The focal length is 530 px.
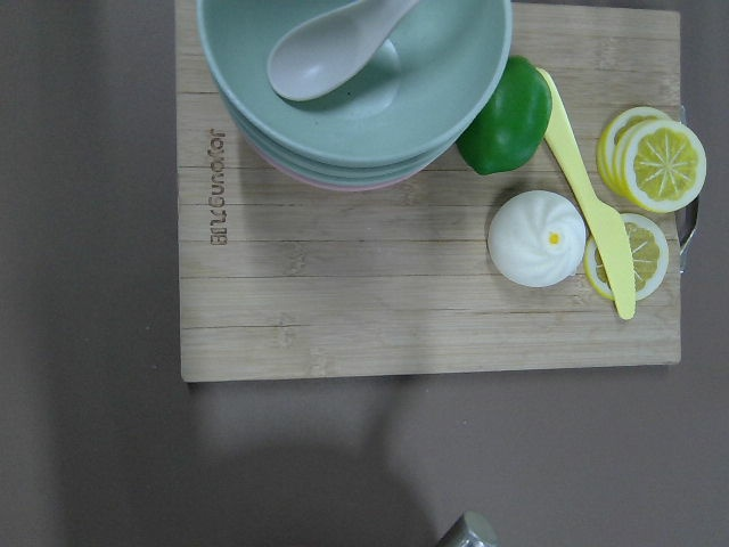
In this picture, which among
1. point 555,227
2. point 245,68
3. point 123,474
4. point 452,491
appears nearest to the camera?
point 245,68

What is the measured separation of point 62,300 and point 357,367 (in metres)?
0.189

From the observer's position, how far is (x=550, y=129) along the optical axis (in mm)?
338

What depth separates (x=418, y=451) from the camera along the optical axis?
1.166 feet

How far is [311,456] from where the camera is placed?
0.348 meters

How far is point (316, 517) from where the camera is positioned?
1.146 feet

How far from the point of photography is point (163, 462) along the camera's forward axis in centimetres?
33.8

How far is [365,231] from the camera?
332 mm

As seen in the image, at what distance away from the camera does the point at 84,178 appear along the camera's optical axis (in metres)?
0.328

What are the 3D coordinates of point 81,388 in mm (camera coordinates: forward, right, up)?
(332, -179, -73)

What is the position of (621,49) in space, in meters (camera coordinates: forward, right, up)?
(0.350, 0.170, 0.148)

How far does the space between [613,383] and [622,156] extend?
0.155 meters

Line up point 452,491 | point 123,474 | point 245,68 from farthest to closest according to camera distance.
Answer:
point 452,491, point 123,474, point 245,68

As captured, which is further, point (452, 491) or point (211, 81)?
point (452, 491)

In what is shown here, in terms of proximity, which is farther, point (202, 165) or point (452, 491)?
point (452, 491)

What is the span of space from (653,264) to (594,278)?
4.2cm

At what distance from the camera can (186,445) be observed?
1.113 feet

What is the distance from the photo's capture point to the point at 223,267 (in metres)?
0.323

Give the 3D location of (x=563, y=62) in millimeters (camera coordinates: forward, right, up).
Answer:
(346, 130, 138)

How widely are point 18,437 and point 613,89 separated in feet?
1.457

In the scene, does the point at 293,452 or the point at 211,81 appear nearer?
the point at 211,81

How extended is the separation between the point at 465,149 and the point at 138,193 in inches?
8.04

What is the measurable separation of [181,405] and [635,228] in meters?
0.318
